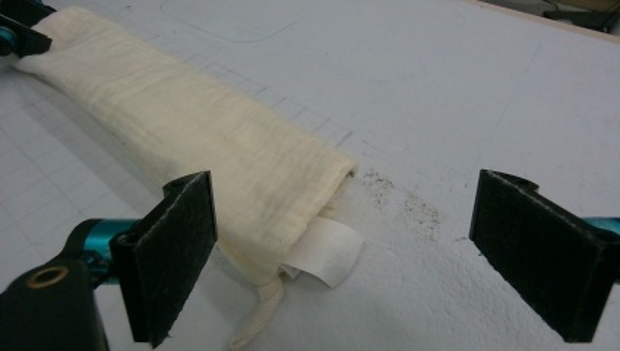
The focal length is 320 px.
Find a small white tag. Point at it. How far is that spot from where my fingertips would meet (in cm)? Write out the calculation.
Where the fingertips would meet: at (334, 199), depth ~ 11.2 cm
Small white tag: at (323, 253), depth ~ 15.1 cm
Ahead = object depth - fingertip depth = 15.1 - 11.2 = 3.9 cm
Right of the fingertips ~ -0.2 cm
Down from the fingertips ~ 2.9 cm
Total distance = sqrt(ahead**2 + right**2 + down**2) = sqrt(3.9**2 + (-0.2)**2 + 2.9**2) = 4.9 cm
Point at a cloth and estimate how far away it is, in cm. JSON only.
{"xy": [187, 127], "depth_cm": 19.0}
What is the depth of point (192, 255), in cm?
8.5
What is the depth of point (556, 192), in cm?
18.1
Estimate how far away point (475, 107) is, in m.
0.231
